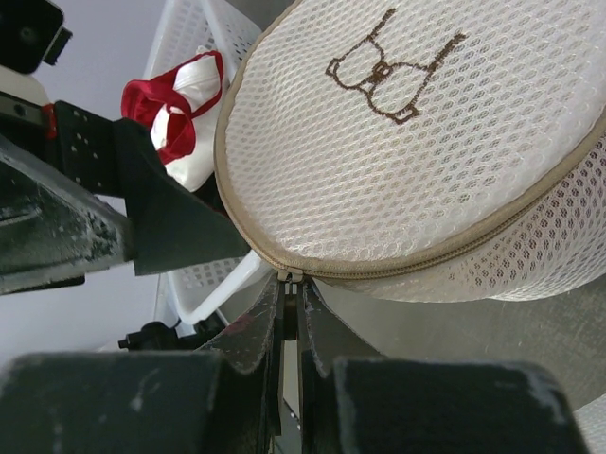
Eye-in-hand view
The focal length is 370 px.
In terms of distance to the camera, between the spot at (386, 343) and the spot at (36, 50) the larger belongs to the spot at (386, 343).
Along the camera's viewing axis, the spot at (117, 310) is 0.810 m out.
From the viewpoint of this photo, the spot at (311, 30) is 0.167 m away.
